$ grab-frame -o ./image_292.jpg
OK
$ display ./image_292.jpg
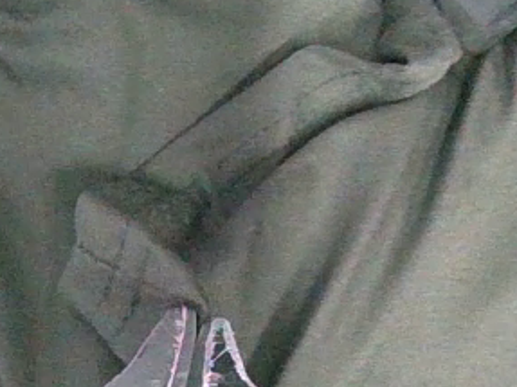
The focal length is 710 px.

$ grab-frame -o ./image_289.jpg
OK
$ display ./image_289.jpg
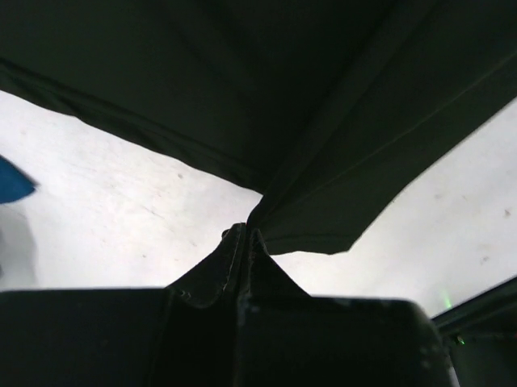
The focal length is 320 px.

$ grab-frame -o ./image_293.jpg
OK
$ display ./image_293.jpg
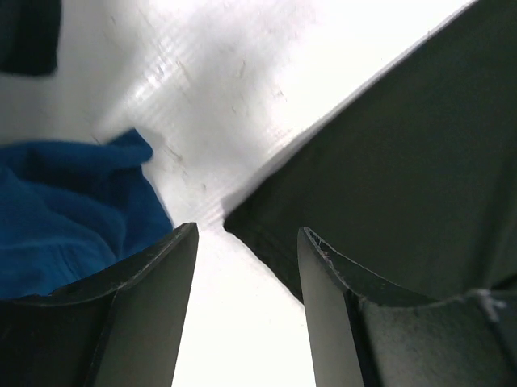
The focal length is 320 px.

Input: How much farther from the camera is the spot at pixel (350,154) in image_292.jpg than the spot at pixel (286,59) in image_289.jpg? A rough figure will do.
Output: 39 millimeters
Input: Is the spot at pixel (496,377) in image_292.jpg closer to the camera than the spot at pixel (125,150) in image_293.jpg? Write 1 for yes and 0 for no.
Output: 0
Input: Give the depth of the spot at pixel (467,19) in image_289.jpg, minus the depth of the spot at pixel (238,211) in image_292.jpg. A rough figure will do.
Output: -55 millimeters
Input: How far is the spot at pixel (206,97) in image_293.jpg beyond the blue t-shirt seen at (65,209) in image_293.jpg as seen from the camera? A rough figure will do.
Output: around 45 millimeters
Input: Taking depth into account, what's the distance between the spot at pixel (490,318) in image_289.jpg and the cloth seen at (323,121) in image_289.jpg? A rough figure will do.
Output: around 261 millimeters
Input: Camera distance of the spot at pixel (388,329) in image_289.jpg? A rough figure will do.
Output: around 31 millimeters
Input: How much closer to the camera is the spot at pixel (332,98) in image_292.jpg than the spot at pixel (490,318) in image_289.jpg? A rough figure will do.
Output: 100 millimeters
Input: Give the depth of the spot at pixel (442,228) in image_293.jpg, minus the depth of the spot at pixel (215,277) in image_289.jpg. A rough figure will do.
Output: 136 millimeters
